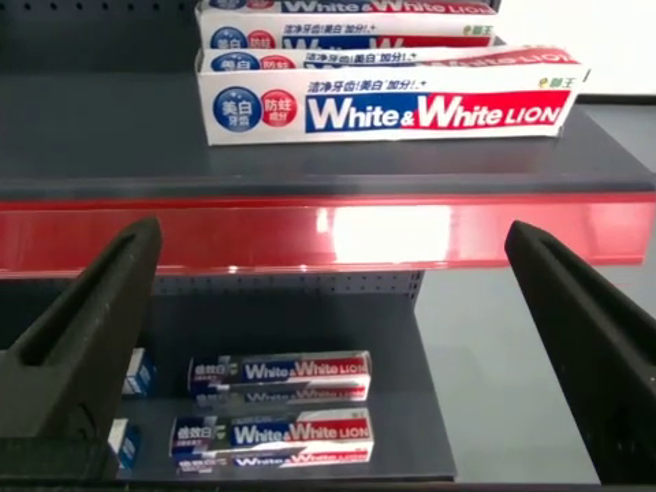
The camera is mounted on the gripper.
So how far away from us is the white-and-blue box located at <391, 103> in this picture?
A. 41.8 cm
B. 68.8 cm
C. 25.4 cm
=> C
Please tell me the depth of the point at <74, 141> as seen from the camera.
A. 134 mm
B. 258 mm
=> B
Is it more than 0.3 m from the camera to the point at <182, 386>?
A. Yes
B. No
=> A
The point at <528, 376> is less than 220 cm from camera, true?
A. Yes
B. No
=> A
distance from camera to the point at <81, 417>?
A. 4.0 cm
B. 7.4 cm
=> B
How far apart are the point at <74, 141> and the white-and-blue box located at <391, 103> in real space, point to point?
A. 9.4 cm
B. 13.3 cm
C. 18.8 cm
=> C
